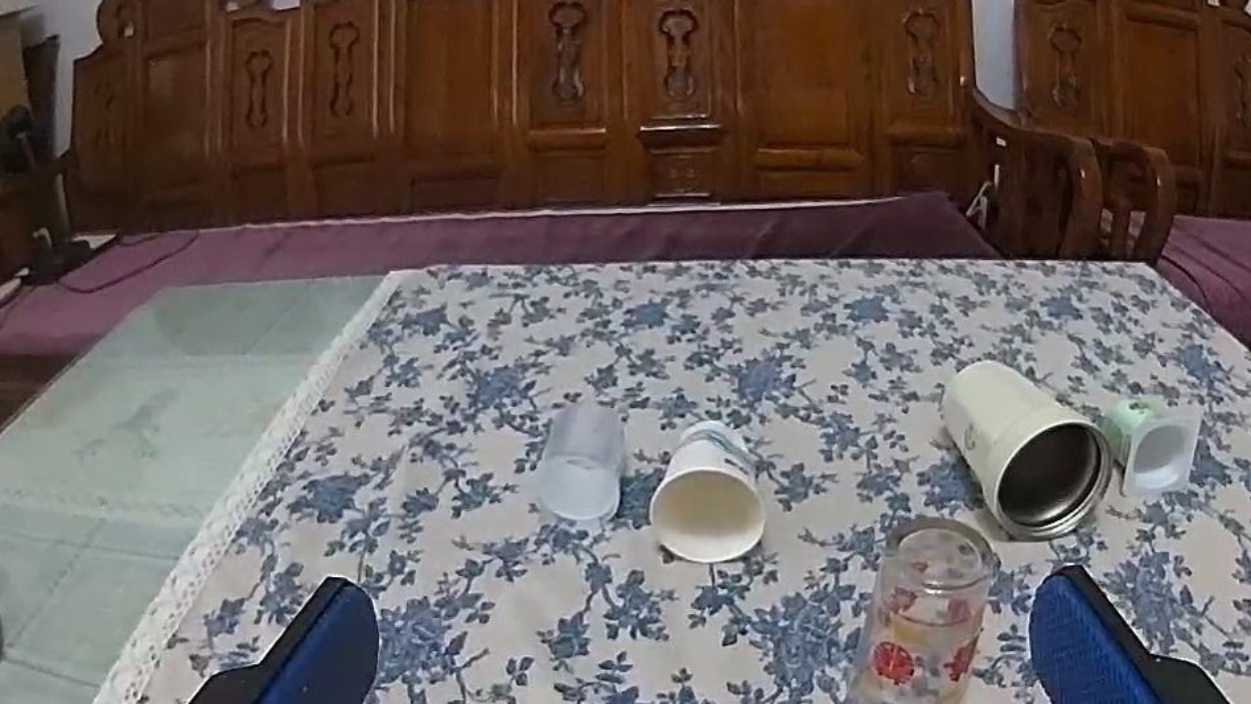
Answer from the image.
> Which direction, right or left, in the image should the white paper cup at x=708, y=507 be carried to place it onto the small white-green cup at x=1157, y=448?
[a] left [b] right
[b]
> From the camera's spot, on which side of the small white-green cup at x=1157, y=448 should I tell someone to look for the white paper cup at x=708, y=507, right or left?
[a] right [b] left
[b]
